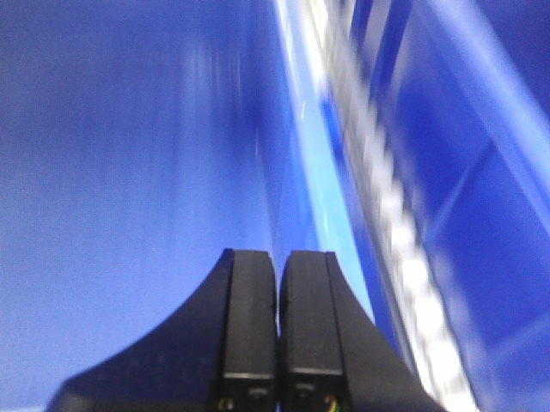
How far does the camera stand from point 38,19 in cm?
48.9

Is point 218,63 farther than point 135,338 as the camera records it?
Yes

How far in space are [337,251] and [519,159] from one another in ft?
0.399

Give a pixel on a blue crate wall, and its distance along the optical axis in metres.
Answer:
(129,155), 0.414 metres

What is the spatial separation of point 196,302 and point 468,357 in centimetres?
30.2

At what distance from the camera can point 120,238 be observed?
35.9 cm

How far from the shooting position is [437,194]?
35.4 cm

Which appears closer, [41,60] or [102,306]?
[102,306]

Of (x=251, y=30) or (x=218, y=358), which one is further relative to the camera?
(x=251, y=30)

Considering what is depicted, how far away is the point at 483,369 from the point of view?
0.304 meters

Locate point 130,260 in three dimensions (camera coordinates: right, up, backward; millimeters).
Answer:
(-110, -60, -346)

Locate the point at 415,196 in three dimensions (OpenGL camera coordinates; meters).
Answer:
(0.142, -0.008, -0.402)

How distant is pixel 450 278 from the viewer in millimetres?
344

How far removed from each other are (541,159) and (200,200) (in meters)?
0.263

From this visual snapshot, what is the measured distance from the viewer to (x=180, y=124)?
17.38 inches

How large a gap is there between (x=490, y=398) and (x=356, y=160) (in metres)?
0.249

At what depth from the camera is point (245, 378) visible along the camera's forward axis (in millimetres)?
76

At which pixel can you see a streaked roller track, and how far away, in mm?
(377, 188), 438 mm

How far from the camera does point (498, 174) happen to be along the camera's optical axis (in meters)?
0.262
